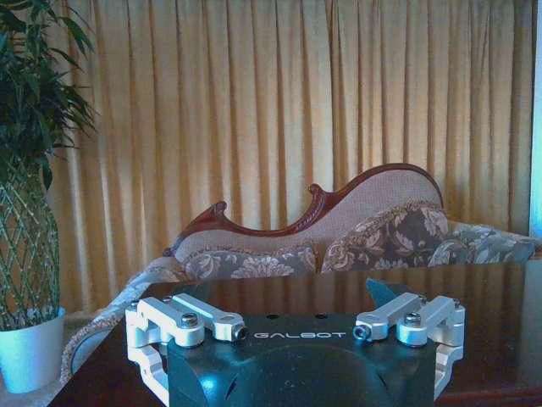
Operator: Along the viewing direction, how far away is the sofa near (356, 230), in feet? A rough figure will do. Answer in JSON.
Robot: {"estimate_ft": 6}
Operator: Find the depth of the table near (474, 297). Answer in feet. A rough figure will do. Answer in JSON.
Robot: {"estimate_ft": 2}
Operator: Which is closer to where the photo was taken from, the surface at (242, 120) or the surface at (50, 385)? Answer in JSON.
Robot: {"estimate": "surface at (50, 385)"}
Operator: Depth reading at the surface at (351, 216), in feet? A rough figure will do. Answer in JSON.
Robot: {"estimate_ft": 6}
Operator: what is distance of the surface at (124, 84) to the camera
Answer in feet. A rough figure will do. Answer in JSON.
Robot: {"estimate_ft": 8}
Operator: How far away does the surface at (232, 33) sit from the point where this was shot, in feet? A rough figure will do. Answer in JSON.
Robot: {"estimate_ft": 8}
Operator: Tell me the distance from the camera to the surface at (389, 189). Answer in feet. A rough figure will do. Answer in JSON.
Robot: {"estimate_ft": 6}
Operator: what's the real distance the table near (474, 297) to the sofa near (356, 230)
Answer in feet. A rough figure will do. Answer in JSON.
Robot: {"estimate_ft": 4}
